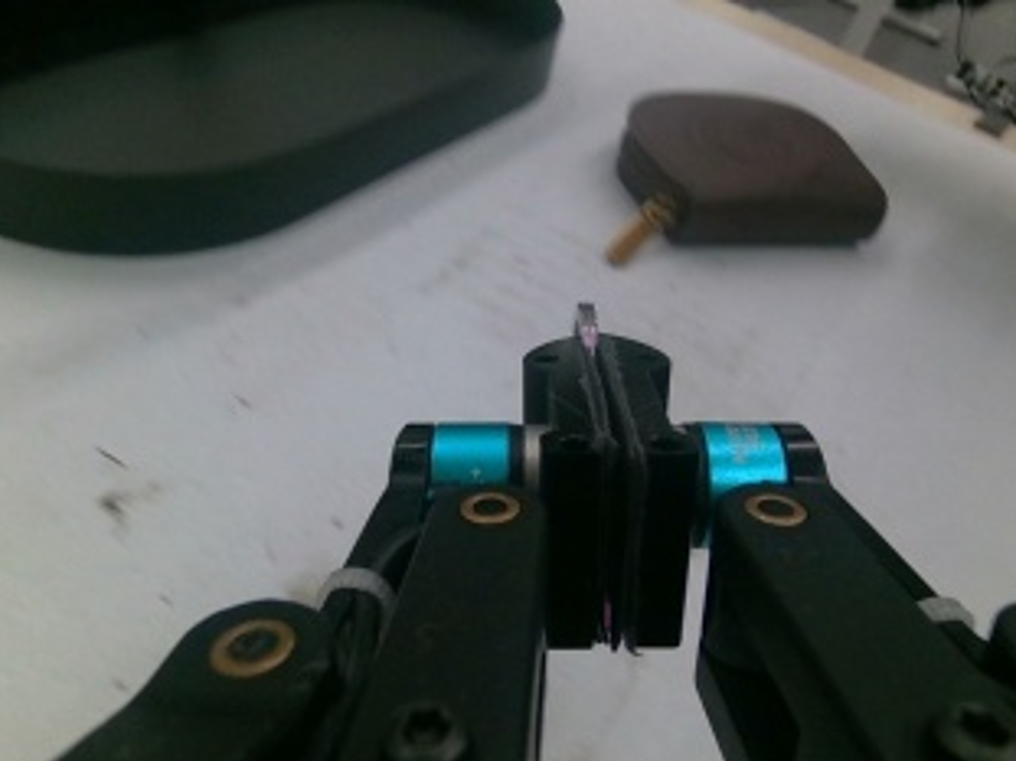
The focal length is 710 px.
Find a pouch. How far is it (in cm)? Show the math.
Location: (749, 168)
Edge pixels: (615, 168), (867, 168)
Size in pixels = 867 - 615 = 252 px
True size ~ 11.1 cm
Depth = focal length * true size / size in pixels = 710 * 11.1 / 252 = 31.3 cm
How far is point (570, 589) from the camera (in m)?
0.085
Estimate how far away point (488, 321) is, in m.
0.234
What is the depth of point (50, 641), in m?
0.144
